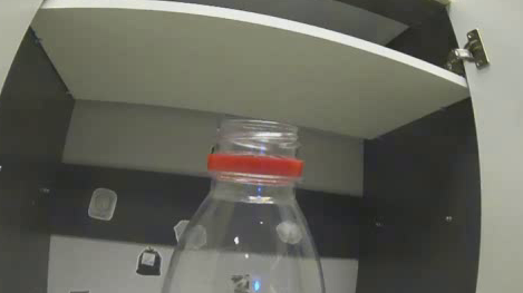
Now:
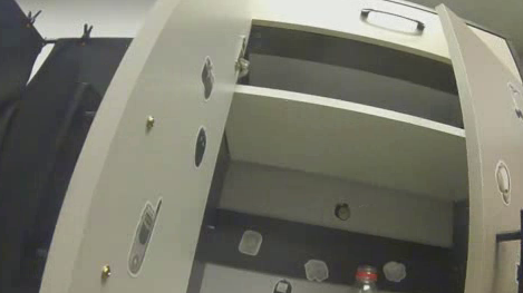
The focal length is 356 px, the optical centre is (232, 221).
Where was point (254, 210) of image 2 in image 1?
[110, 161]
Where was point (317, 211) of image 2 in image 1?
[187, 157]
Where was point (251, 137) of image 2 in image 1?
[98, 68]
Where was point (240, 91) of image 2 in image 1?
[53, 3]
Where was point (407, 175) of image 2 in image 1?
[306, 109]
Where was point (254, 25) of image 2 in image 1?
out of view
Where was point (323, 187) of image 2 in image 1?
[196, 128]
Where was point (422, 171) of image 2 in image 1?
[325, 103]
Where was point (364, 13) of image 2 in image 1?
out of view
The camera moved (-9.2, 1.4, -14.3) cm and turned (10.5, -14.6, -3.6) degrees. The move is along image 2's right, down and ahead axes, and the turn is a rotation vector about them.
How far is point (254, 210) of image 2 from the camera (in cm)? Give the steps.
Same point in image 1: (110, 161)
Lens distortion: too large to triangulate
Estimated depth: about 67.8 cm
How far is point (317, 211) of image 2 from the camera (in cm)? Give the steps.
Same point in image 1: (187, 157)
Lens distortion: too large to triangulate
Estimated depth: about 67.4 cm
